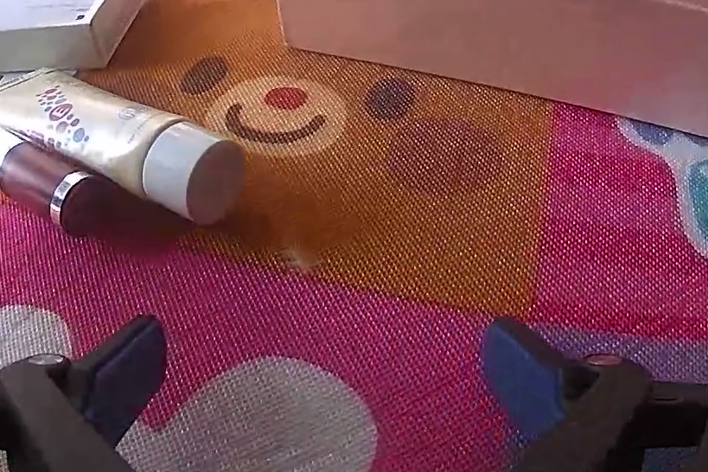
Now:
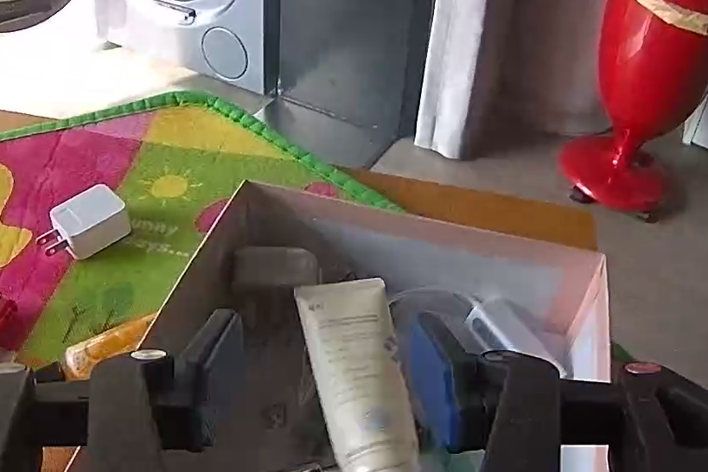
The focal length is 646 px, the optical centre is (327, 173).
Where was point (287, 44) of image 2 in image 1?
out of view
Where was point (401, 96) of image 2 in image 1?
out of view
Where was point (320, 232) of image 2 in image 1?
out of view
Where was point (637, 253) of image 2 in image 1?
out of view
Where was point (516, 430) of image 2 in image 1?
on the gripper
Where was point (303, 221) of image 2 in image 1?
out of view
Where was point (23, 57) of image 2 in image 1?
out of view
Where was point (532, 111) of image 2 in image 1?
out of view
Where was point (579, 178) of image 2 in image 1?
out of view
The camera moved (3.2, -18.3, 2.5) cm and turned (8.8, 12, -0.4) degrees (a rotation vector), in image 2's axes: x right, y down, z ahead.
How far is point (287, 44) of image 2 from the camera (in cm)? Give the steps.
In image 1: out of view, so can't triangulate
Depth by eye ~ 144.2 cm
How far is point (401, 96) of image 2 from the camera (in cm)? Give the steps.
In image 1: out of view, so can't triangulate
Depth by eye ~ 136.1 cm
